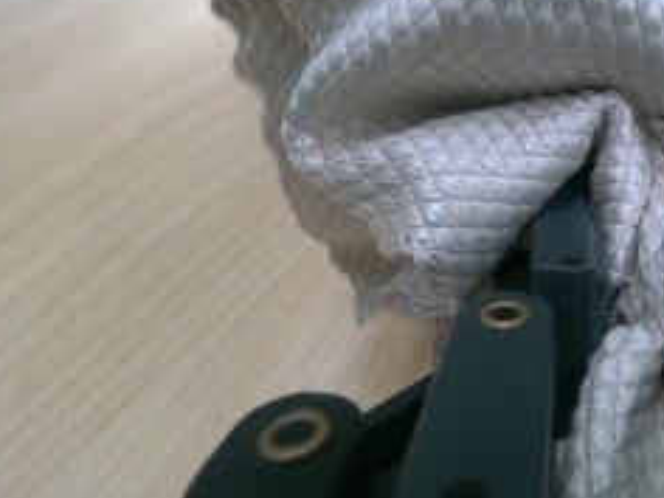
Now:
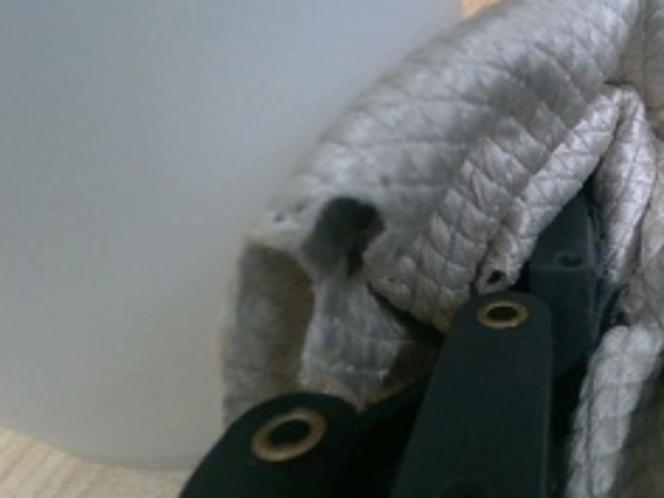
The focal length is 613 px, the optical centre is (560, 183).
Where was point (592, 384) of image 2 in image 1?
moved
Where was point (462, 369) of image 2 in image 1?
on the gripper
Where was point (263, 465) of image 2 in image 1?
on the gripper
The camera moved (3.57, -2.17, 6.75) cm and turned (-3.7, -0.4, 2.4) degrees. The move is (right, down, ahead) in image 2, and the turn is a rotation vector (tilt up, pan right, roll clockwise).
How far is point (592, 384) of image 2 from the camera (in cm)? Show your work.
In image 1: it moved, so can't triangulate
Estimated depth ≈ 7.2 cm
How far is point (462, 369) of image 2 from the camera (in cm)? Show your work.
In image 1: it moves with the camera, so can't triangulate
Estimated depth ≈ 6.1 cm
